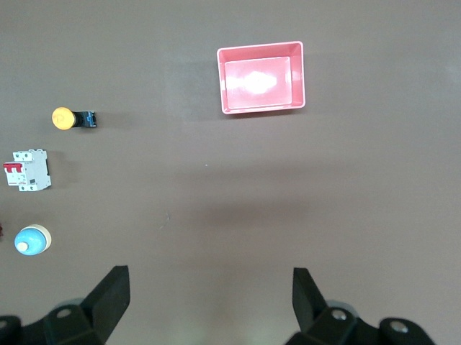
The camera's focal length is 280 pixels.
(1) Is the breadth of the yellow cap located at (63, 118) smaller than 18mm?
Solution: no
